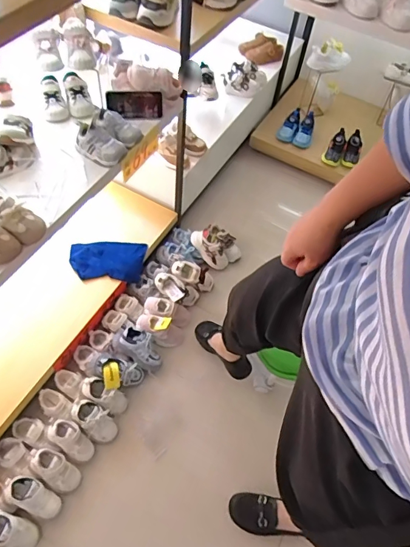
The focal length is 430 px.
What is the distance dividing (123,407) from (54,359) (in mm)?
254

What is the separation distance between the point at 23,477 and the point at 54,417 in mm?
158

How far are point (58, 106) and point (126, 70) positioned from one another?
20.3cm

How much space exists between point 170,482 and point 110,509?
172 millimetres

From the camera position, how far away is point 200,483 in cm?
122.0

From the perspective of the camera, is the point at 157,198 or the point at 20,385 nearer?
the point at 20,385

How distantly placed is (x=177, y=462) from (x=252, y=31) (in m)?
1.93

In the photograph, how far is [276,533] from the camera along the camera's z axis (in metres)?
1.12

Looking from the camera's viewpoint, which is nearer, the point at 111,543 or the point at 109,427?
the point at 111,543

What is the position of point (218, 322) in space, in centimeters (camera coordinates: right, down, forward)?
(4.6, 16.9, 150.3)

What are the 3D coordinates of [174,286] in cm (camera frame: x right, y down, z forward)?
(-10.1, 4.4, 142.5)

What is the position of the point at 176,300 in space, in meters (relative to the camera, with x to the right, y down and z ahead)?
(-0.094, 0.090, 1.412)

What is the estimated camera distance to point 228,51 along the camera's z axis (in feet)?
6.23

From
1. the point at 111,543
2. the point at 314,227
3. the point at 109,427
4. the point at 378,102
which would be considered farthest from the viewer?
the point at 378,102

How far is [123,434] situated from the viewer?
1.26 metres

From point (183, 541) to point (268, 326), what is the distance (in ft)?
2.46

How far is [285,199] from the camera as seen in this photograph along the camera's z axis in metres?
1.97

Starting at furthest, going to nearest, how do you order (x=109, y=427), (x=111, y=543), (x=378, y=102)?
(x=378, y=102)
(x=109, y=427)
(x=111, y=543)

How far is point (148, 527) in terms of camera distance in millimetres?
1153

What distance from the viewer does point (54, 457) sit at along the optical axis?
3.740 feet

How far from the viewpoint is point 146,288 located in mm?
1451

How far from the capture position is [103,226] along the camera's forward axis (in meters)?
1.67
